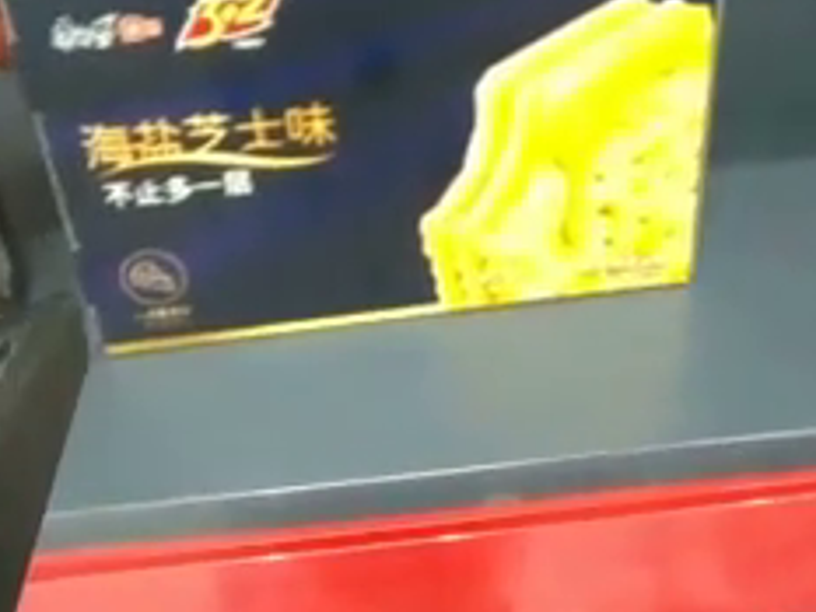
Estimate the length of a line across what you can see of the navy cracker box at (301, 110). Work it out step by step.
Real size ~ 15.4 cm
Edge pixels: (43, 138), (711, 66)
Size in the image = sqrt((711 - 43)**2 + (138 - 66)**2) = 672 px
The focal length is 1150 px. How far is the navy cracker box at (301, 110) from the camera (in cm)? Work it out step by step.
Distance from the camera = focal length * real size / size in the image = 1150 * 15.4 / 672 = 26.4 cm
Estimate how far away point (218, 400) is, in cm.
27.8
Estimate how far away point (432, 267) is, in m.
0.293
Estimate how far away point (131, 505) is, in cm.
25.3
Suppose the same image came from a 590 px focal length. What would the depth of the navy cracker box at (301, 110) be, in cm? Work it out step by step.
Distance from the camera = focal length * real size / size in the image = 590 * 15.4 / 672 = 13.5 cm
